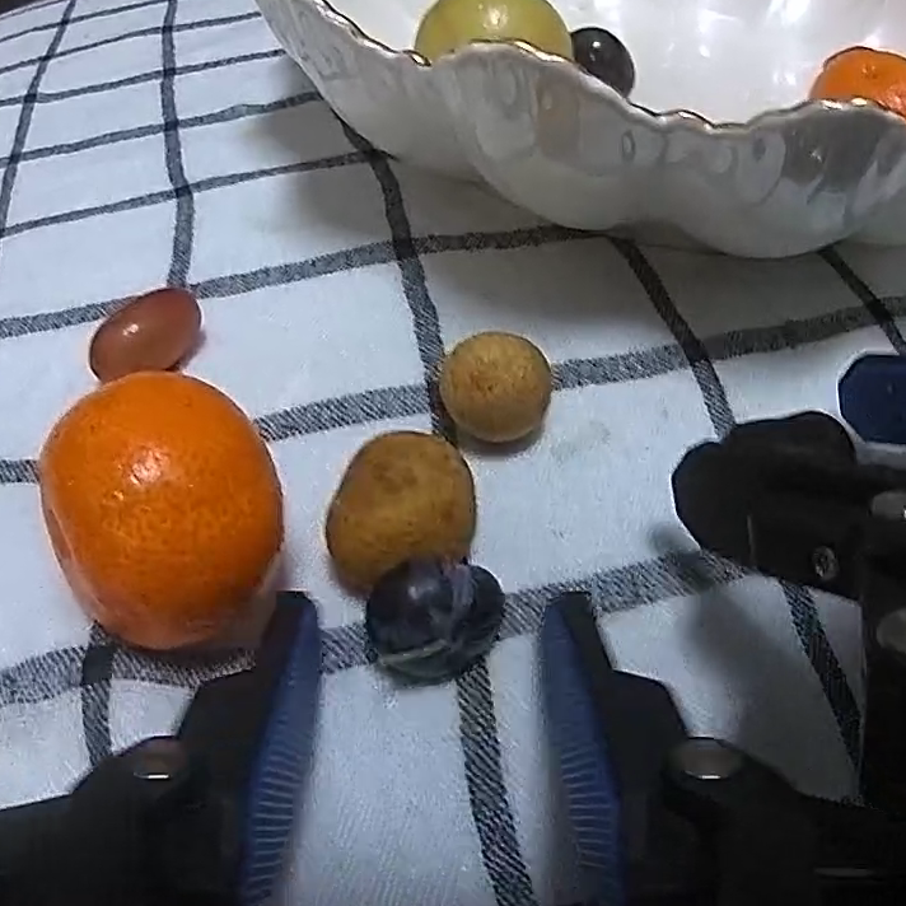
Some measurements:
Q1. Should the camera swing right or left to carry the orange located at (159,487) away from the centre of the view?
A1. Right.

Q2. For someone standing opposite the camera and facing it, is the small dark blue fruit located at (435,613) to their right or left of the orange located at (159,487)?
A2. Left.

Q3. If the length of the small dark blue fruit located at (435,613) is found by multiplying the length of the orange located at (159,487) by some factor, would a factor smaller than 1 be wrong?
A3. No.

